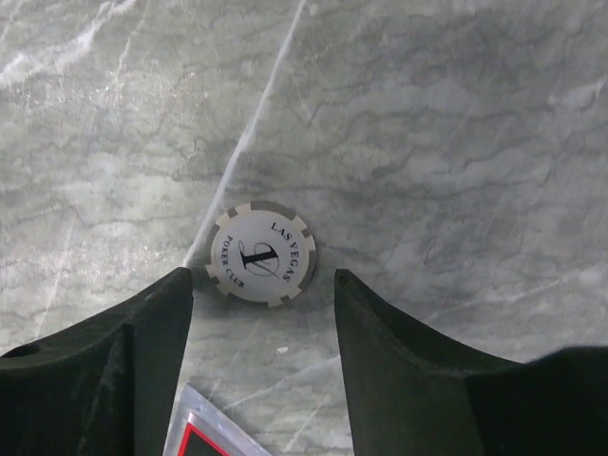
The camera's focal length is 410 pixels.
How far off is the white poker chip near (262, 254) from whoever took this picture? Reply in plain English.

Relative to the camera, the white poker chip near (262, 254) sits at a depth of 14.9 cm.

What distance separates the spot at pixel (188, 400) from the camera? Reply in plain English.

The spot at pixel (188, 400) has a depth from the camera of 16.7 cm.

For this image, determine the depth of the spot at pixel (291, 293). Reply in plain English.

The spot at pixel (291, 293) is at a depth of 15.3 cm.

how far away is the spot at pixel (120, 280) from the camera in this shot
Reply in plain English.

The camera is separated from the spot at pixel (120, 280) by 15.0 cm.

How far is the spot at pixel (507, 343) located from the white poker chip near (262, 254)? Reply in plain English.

In the real scene, the spot at pixel (507, 343) and the white poker chip near (262, 254) are separated by 10.3 cm, point to point.

